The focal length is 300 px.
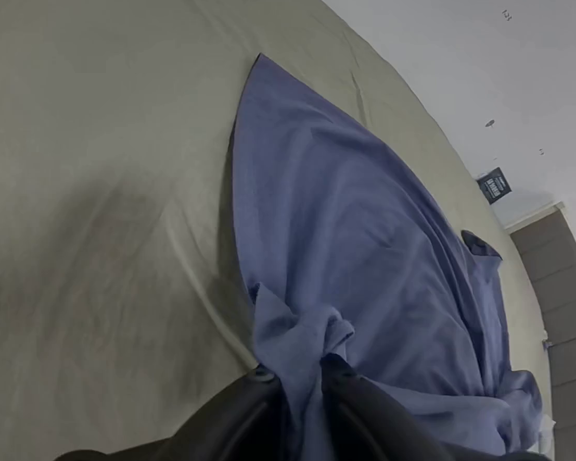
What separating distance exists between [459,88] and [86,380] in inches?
47.00

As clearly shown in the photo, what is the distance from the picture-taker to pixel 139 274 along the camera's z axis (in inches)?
4.74

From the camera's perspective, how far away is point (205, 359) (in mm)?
124

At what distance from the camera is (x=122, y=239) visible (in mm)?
121

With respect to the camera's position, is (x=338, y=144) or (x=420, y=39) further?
(x=420, y=39)

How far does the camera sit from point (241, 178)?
7.15 inches

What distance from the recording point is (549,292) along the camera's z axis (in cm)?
86.5

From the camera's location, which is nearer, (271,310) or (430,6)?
(271,310)

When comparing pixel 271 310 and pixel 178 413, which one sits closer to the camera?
pixel 178 413

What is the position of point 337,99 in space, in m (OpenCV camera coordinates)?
(0.061, -0.163, 0.342)

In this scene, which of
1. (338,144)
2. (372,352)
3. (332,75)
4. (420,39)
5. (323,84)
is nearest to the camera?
(372,352)

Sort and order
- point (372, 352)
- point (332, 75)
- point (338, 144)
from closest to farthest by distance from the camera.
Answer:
point (372, 352), point (338, 144), point (332, 75)

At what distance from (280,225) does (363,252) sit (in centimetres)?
7.7

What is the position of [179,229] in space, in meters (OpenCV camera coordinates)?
(-0.055, 0.000, 0.143)

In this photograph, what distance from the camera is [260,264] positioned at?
6.29 inches

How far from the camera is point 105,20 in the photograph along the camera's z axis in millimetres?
154

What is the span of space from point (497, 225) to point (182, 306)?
3.900 ft

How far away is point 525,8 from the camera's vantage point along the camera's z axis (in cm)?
57.0

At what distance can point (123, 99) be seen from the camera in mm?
146

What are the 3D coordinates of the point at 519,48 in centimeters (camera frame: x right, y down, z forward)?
(79.3, -63.7, 68.4)

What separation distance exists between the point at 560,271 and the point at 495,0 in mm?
1068

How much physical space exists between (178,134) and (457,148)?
1199 mm

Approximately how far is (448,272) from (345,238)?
19.5cm
